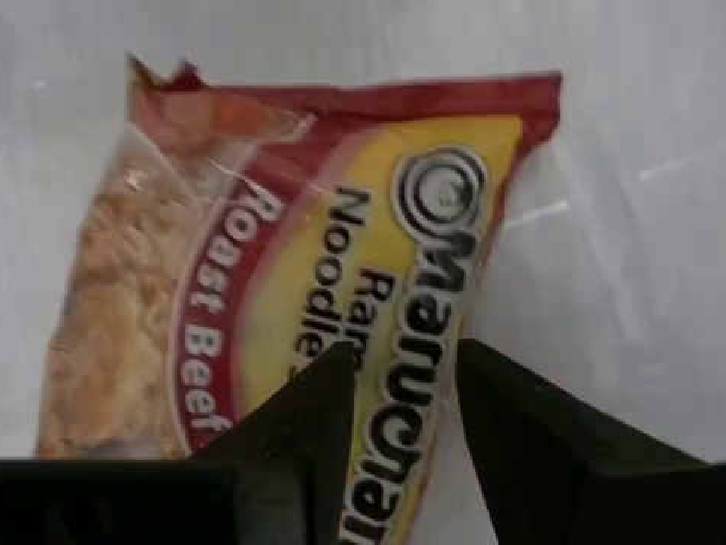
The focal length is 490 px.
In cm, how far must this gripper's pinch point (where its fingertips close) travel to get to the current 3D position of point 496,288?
4.7

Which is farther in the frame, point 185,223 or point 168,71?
point 168,71

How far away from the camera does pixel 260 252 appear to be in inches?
4.22

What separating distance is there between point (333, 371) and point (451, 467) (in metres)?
0.07

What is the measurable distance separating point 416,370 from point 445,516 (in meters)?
0.06

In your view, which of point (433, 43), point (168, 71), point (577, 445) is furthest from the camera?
point (168, 71)

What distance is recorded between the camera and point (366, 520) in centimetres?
10.6

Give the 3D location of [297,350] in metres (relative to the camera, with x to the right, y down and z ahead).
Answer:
(-0.014, 0.017, 0.105)

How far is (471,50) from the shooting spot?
0.15 meters

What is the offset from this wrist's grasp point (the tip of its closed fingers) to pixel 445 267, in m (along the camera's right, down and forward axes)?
(0.008, -0.020, -0.005)

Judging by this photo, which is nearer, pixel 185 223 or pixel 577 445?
pixel 577 445

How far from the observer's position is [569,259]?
0.453 feet

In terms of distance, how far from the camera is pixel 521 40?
146 millimetres

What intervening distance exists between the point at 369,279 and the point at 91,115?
0.15 meters

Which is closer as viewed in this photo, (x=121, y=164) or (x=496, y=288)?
(x=121, y=164)

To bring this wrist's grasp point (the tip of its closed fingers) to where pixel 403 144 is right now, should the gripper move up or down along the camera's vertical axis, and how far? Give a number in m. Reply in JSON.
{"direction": "up", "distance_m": 0.047}

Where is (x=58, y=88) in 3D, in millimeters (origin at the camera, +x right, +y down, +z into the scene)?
(-122, -74, 193)

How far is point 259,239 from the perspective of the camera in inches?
4.23

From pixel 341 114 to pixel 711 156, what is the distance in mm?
99

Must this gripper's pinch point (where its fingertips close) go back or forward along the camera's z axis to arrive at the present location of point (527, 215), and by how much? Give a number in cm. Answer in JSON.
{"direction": "forward", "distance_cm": 3.3}

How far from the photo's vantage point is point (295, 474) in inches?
2.08

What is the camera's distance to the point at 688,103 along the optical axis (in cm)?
13.3

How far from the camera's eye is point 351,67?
0.525 ft

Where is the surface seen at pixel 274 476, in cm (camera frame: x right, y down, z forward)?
(-0.8, 1.8, 4.4)

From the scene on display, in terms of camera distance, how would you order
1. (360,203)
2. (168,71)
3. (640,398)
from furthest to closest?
1. (168,71)
2. (640,398)
3. (360,203)

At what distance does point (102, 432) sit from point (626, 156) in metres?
0.15

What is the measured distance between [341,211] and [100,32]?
15.3cm
